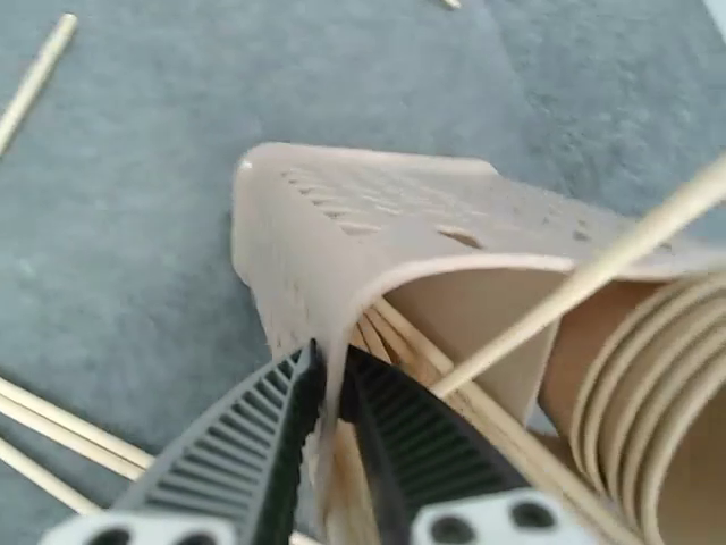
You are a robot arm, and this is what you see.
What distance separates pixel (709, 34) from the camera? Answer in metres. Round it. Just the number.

0.34

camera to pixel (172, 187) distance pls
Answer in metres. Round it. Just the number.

0.22

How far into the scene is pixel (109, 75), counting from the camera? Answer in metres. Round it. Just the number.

0.21

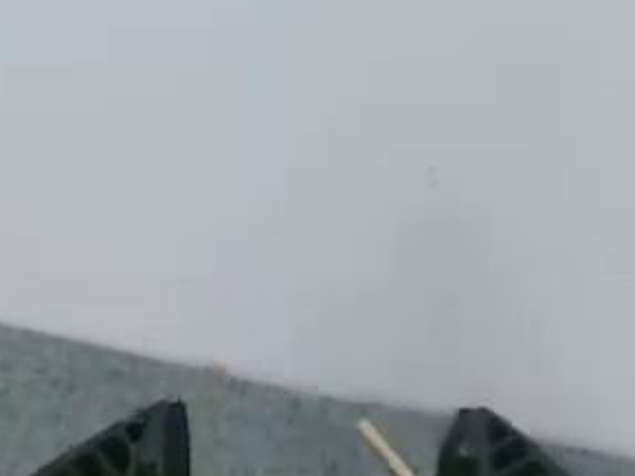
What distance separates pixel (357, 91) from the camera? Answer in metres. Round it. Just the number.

0.44

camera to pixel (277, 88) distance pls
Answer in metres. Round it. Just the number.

0.44

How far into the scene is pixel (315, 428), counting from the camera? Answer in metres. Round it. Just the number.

0.46

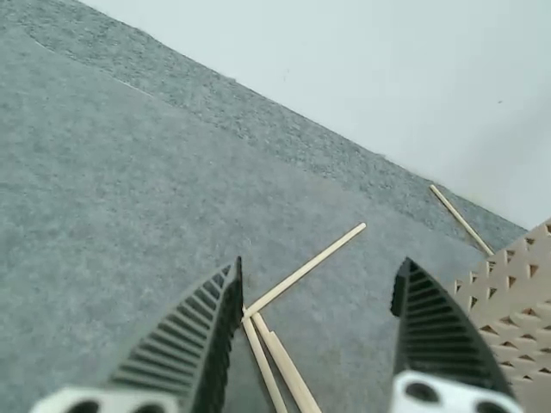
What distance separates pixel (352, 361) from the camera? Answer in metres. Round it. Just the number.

0.24

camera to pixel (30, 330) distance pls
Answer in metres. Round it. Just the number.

0.17

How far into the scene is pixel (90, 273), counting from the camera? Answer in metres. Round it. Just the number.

0.19

